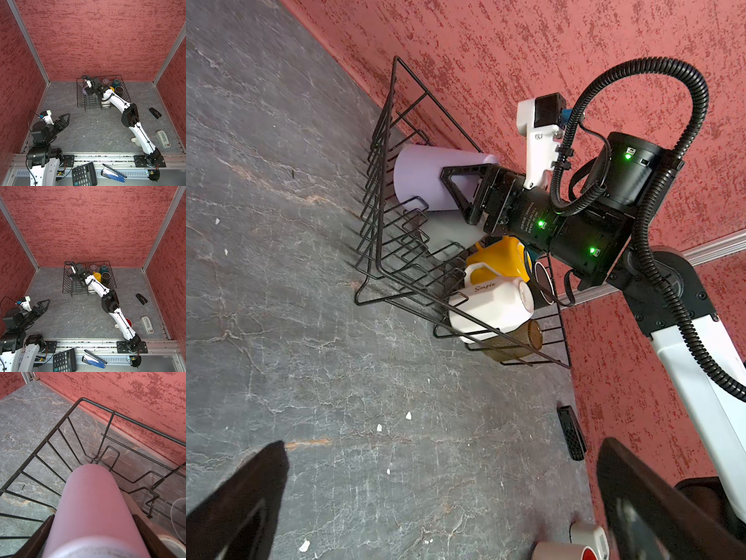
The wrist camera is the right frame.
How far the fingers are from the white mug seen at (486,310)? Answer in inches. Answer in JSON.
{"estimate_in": 14.3}
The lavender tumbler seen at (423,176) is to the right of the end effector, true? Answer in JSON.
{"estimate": false}
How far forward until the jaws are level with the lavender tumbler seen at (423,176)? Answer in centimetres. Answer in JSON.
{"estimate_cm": 35.8}
